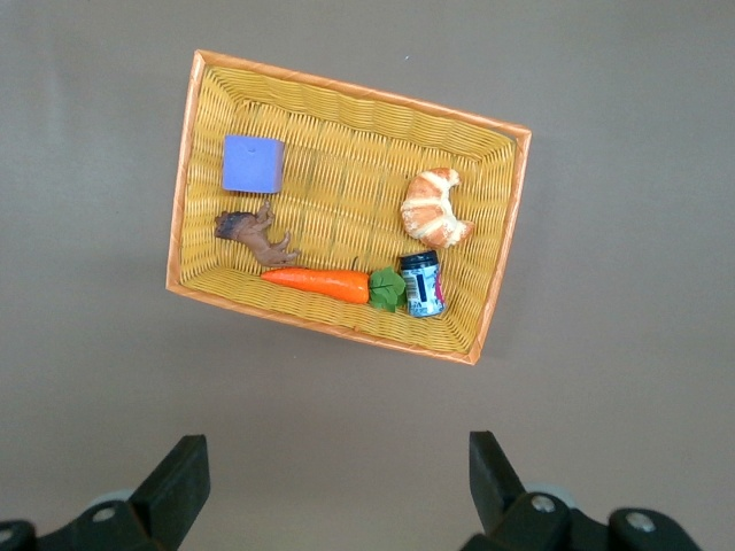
(1) What distance is the yellow tray at x=482, y=230 from the camera at (cm)?
Solution: approx. 55.0cm
(2) how to center the jaws on the yellow tray at x=482, y=230? left or right, up or down, how much
(in cm)
Solution: 15.4cm to the right / 7.3cm up
